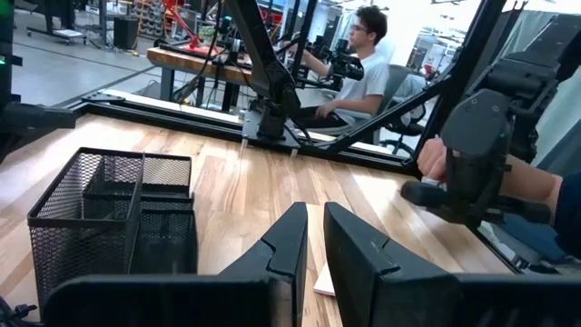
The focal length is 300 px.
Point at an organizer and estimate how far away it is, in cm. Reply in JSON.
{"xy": [112, 222], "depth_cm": 19.8}
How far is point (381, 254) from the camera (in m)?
0.066
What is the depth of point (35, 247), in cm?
18.2
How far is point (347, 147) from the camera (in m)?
0.659
